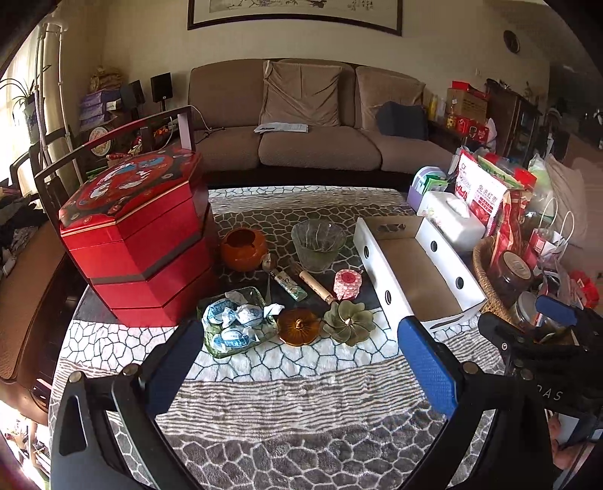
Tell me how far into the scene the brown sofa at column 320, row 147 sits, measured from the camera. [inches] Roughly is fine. The camera is 42 in from the brown sofa at column 320, row 147.
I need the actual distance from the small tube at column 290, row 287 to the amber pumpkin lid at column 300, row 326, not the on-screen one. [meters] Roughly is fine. About 0.08 m apart.
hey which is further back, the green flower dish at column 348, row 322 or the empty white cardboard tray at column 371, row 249 the empty white cardboard tray
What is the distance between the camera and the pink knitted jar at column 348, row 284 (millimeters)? It's roughly 367 mm from the lens.
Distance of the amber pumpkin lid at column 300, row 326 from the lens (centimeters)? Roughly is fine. 33 cm.
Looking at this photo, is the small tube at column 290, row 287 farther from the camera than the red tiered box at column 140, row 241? Yep
